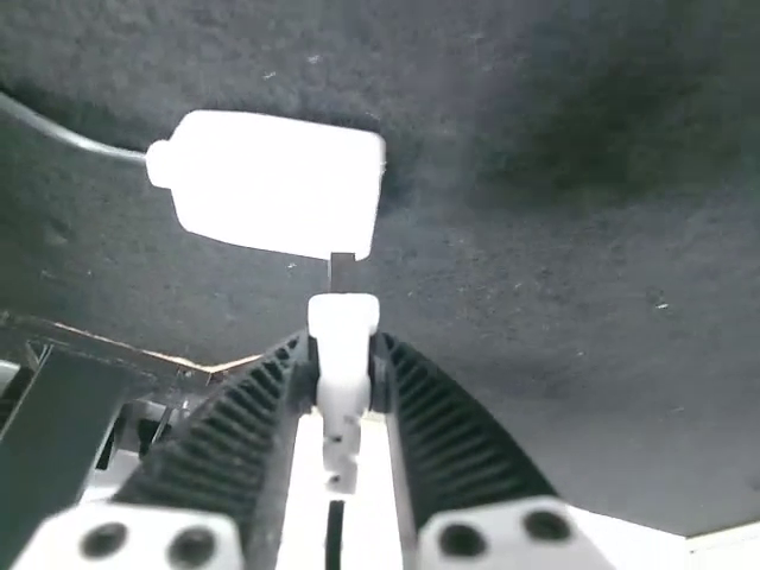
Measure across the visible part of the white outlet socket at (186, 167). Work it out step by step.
Physical size ≈ 2.8 cm
Edge pixels: (178, 220), (196, 110)
Apparent size = √((196 - 178)² + (220 - 110)²) = 111 px
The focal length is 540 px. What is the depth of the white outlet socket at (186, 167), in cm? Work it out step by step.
Distance from the camera = focal length × physical size / apparent size = 540 × 2.8 / 111 = 13.6 cm
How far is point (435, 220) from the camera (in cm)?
15.3
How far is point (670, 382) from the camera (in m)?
0.205
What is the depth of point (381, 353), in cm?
12.4
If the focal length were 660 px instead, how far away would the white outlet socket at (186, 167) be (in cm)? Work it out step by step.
Distance from the camera = focal length × physical size / apparent size = 660 × 2.8 / 111 = 16.6 cm
